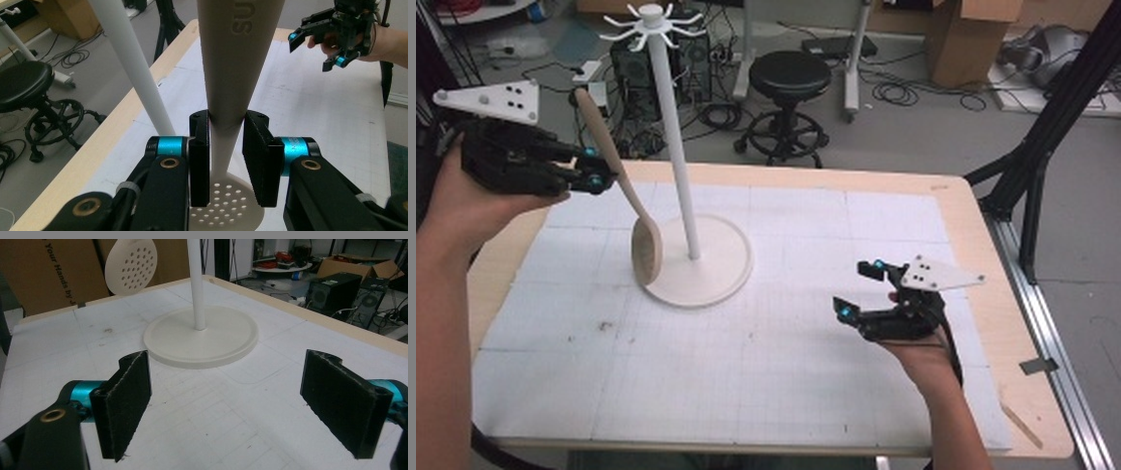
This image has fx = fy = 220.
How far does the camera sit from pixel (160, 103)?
around 0.22 m
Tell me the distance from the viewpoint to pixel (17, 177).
around 1.21 m
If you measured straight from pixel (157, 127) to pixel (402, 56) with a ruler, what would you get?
around 0.47 m
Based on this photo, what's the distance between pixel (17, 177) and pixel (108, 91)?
around 0.71 m
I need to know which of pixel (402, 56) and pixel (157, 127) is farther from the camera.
pixel (402, 56)
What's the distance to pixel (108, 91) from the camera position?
around 1.55 m
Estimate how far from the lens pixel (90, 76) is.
around 1.68 m
